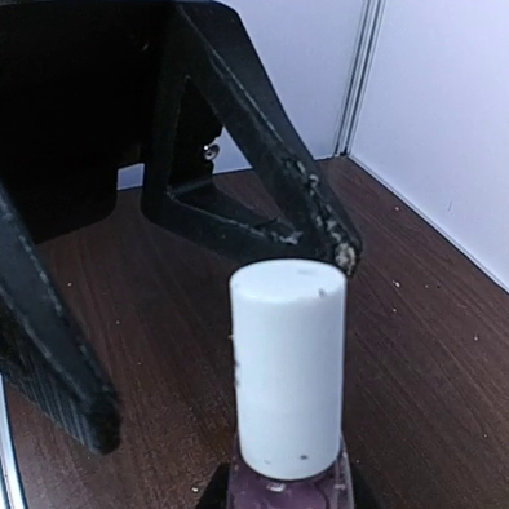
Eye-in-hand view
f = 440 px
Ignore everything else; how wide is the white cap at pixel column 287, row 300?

about 1.5cm

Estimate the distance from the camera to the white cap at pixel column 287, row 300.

about 5.3cm

